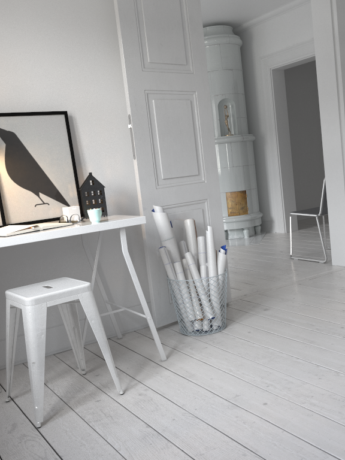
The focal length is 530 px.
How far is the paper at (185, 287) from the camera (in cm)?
319.6
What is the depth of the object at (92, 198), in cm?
294.3
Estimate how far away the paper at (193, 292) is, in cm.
324.4
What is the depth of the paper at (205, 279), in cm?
328.1
